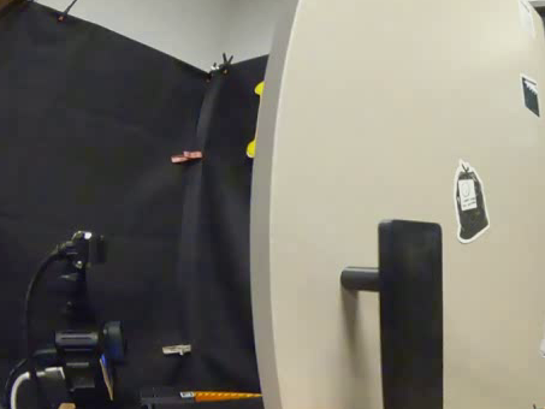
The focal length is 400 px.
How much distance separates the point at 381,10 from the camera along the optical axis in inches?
6.68

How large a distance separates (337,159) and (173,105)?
4.329ft

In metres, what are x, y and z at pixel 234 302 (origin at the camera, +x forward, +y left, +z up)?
(1.135, 0.130, -0.323)

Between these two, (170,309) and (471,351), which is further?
(170,309)

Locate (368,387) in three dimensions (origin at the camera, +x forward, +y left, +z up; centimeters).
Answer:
(13.3, -3.3, -8.2)

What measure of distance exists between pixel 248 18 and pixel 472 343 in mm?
1759

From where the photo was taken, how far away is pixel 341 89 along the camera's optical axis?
0.15 meters

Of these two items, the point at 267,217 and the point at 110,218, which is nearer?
the point at 267,217

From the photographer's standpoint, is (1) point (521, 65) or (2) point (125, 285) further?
(2) point (125, 285)

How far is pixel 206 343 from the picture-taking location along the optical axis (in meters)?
1.18

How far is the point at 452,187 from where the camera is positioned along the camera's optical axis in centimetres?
18.3

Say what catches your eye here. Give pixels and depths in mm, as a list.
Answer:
- door [384,161]: 157 mm

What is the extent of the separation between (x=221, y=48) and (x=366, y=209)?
1.69 meters

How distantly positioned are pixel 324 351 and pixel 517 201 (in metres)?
0.20

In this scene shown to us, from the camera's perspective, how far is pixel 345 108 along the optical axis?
5.85 inches

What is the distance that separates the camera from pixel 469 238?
0.19m

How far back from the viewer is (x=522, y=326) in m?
0.21

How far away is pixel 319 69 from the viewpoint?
0.471 feet
